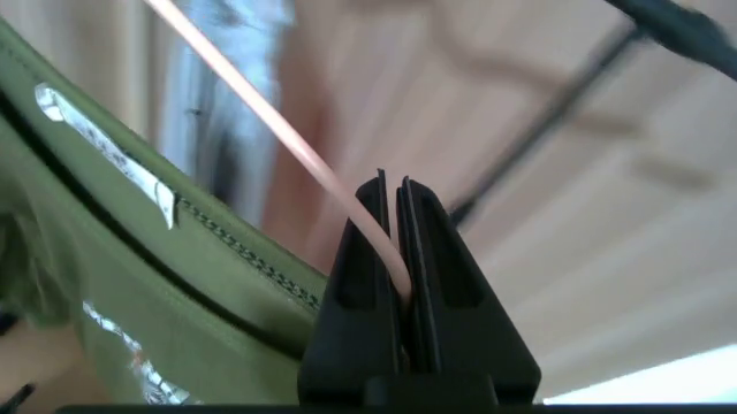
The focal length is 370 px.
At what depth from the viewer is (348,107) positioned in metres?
0.738

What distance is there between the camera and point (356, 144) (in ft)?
2.598

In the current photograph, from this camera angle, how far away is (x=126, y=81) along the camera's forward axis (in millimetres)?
690

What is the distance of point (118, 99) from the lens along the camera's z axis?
73.1 centimetres

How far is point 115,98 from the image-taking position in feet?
2.396

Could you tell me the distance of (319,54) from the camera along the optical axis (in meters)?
0.664
